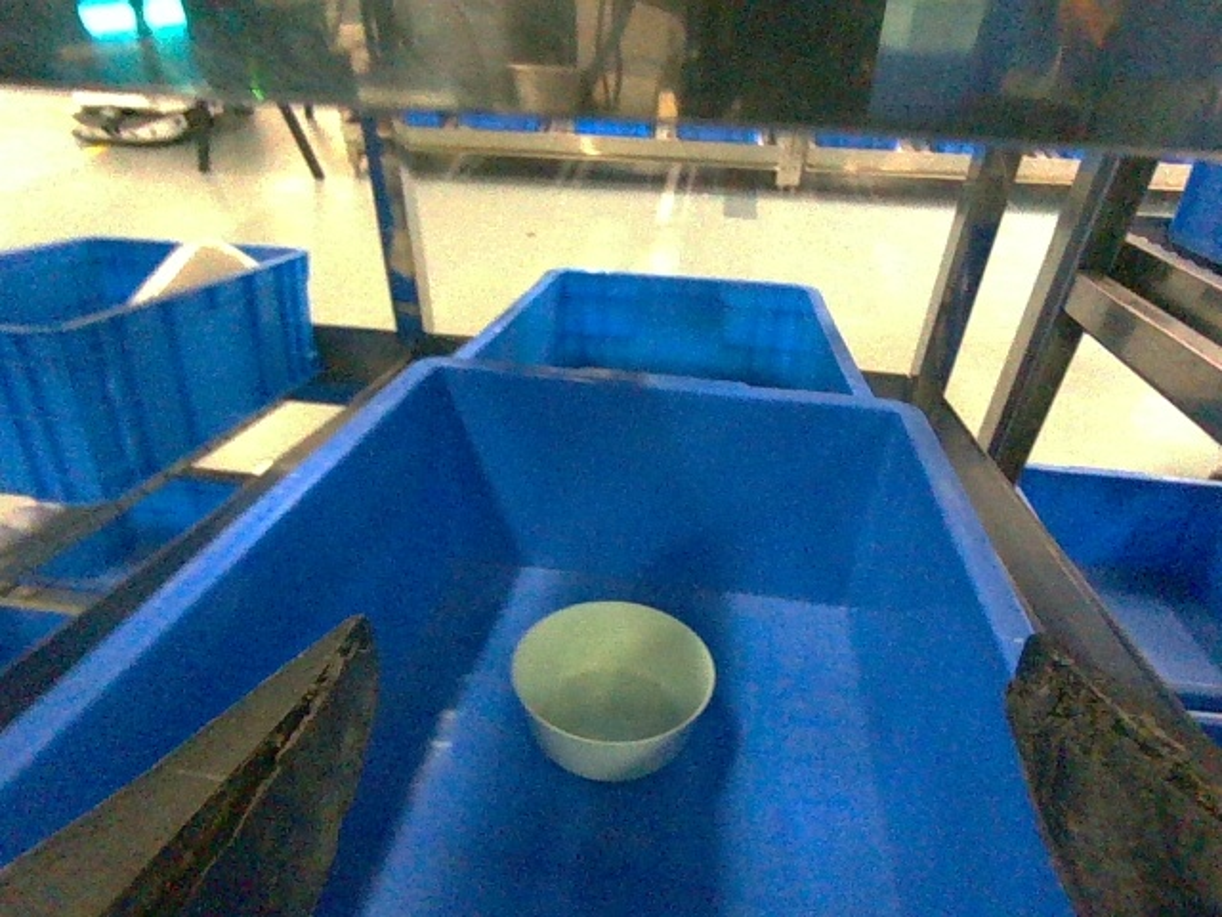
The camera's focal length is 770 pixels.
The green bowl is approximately 4.6 in in width.
